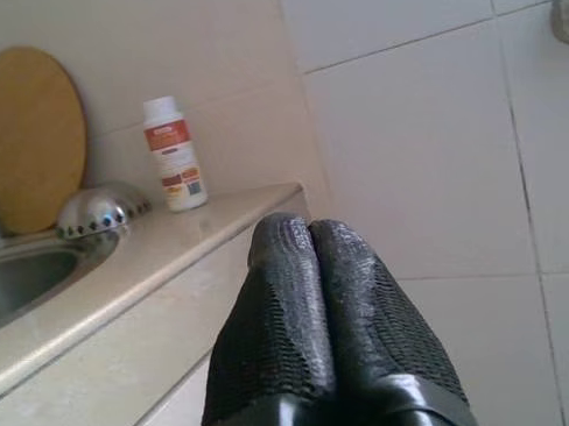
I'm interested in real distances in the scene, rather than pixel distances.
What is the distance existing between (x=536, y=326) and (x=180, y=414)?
1.172 feet

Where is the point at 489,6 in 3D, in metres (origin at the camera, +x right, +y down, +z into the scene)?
(0.180, -0.183, 0.408)

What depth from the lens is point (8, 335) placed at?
300 mm

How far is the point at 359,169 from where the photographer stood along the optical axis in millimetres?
521

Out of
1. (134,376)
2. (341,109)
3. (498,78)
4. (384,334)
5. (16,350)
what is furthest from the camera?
(341,109)

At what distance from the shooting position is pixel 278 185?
57.5cm

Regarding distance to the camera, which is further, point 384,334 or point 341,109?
point 341,109

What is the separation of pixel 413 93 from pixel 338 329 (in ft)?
1.44

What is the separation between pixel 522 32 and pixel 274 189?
29.8 cm

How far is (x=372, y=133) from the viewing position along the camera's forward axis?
49.9 centimetres

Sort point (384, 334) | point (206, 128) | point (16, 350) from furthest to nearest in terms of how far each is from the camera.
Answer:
point (206, 128) → point (16, 350) → point (384, 334)

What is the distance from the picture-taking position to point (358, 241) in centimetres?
8.2

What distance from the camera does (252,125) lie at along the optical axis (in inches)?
22.48

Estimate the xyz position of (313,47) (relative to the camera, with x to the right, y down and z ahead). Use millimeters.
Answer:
(30, -180, 501)

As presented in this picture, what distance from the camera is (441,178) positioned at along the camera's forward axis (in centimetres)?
47.8

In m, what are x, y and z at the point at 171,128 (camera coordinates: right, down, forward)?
(-0.133, -0.100, 0.550)

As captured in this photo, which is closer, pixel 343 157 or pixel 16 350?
pixel 16 350

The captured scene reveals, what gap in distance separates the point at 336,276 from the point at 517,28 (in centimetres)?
42.1

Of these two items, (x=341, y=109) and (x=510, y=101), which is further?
(x=341, y=109)

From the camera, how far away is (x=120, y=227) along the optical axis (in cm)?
57.1

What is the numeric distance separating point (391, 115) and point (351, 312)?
0.45 m

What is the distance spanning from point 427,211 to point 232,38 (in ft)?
0.98

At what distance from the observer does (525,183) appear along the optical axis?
44.4 cm
